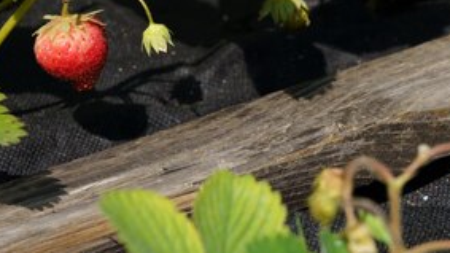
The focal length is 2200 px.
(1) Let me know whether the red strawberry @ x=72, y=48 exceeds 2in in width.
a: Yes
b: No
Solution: b
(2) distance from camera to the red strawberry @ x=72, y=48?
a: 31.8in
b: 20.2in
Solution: a
